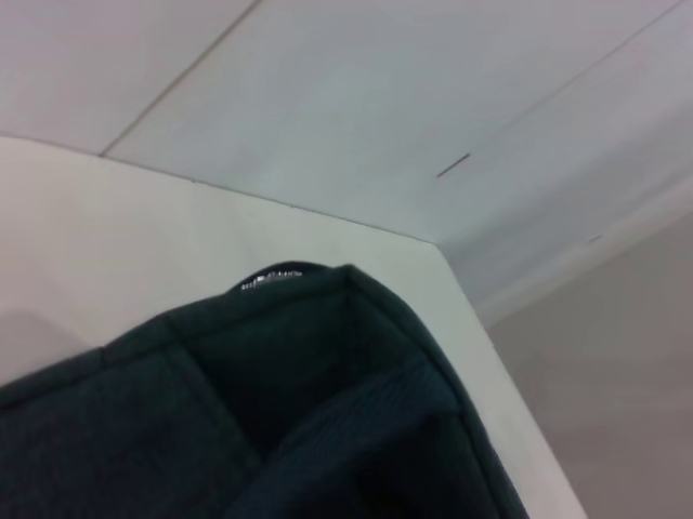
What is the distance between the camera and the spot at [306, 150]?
About 558 mm.
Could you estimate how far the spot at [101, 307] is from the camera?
About 376 mm.
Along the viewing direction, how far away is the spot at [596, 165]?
About 893 mm.
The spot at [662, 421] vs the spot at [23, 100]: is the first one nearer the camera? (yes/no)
No.
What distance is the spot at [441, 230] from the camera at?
About 889 mm.
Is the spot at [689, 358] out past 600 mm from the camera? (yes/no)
Yes.
